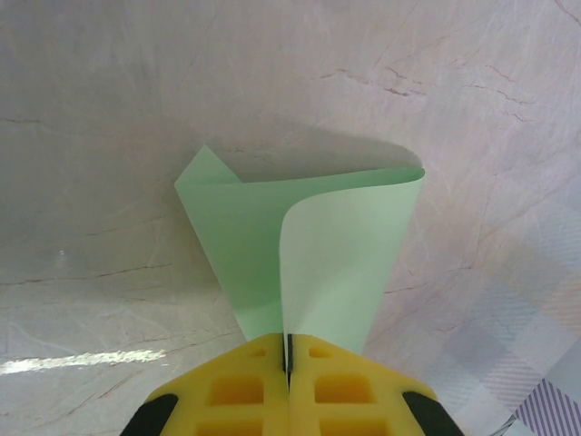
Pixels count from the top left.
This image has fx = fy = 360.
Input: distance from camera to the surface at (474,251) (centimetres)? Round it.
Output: 18 centimetres
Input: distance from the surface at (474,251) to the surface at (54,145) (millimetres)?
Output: 185 millimetres
